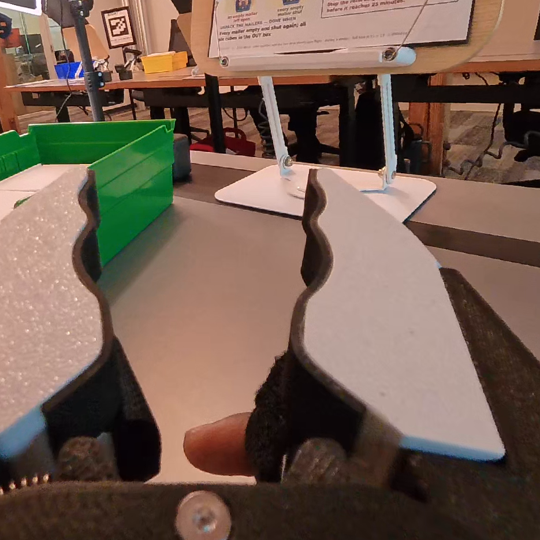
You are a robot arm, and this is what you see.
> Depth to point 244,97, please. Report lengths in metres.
1.951 m
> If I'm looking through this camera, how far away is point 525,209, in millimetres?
502 mm
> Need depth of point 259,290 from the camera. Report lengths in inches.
14.8 in
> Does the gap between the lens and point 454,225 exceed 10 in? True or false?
True
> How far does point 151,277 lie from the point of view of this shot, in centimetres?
39.9 cm
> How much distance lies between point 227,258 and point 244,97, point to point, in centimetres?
170.2 cm
